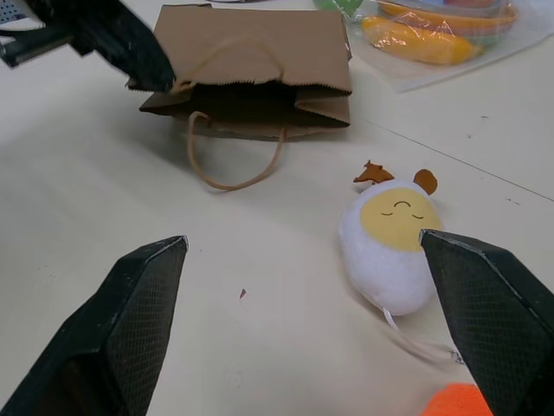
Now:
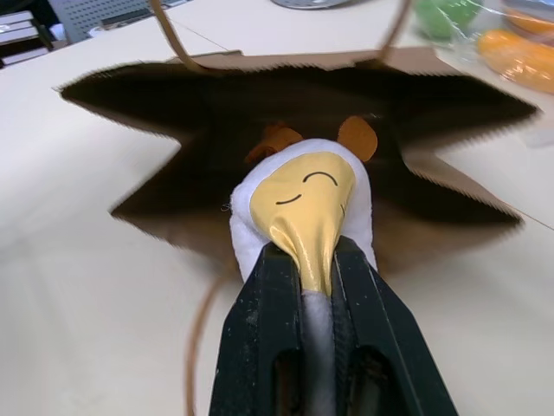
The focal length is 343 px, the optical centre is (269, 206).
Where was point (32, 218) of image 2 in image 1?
out of view
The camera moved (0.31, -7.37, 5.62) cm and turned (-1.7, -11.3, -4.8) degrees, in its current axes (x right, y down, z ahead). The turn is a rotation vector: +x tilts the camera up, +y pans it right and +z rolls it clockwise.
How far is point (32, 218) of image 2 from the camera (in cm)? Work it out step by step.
In image 1: out of view, so can't triangulate
Estimated depth ≈ 28.9 cm
